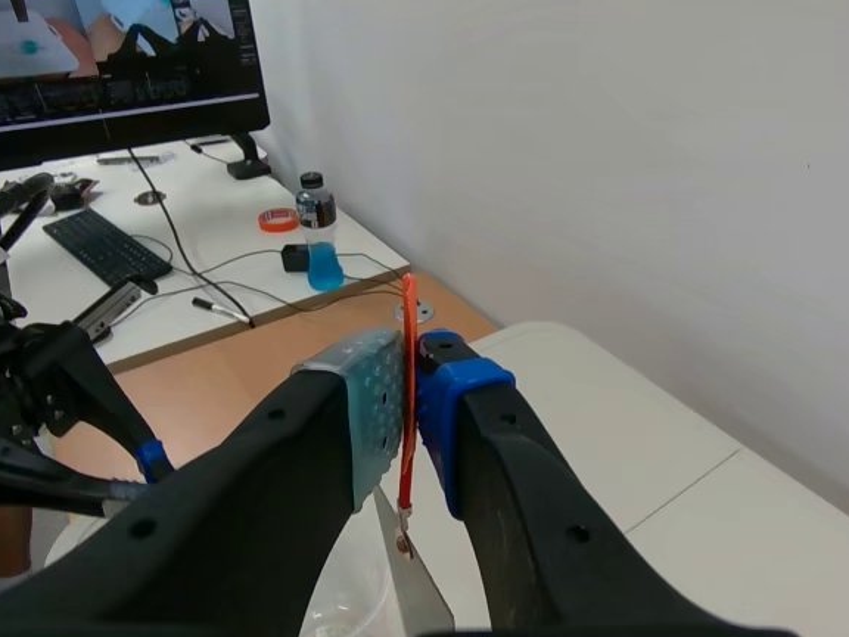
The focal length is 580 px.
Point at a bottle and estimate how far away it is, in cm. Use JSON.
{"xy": [314, 201], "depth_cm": 102.6}
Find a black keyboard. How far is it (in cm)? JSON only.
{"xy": [114, 257], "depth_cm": 119.6}
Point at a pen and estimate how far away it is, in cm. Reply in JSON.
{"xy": [202, 304], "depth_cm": 107.3}
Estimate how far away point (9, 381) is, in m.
0.247
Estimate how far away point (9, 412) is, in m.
0.249
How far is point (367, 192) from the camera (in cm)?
129.0
